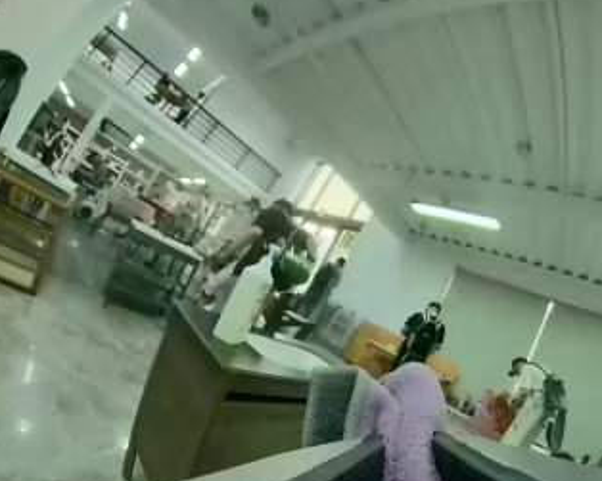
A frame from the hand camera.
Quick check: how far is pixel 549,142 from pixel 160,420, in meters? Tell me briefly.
Taking depth into account, pixel 549,142 and pixel 160,420 are 3.01 meters apart.
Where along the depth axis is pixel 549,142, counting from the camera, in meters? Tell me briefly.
Pixel 549,142 has a depth from the camera of 1.81 meters.
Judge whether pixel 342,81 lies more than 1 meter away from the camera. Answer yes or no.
Yes
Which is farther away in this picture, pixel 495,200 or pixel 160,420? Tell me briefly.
Ranking pixel 495,200 and pixel 160,420 by depth, the farther comes out as pixel 495,200.
